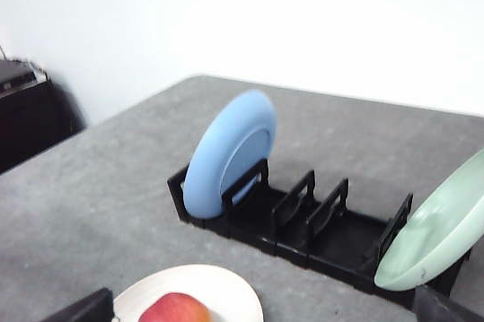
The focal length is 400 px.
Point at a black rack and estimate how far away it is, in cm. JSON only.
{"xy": [334, 240], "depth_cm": 55.5}
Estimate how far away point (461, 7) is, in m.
0.691
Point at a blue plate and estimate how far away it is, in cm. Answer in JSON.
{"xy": [236, 141], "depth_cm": 51.6}
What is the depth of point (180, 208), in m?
0.627
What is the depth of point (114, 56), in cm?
139.2
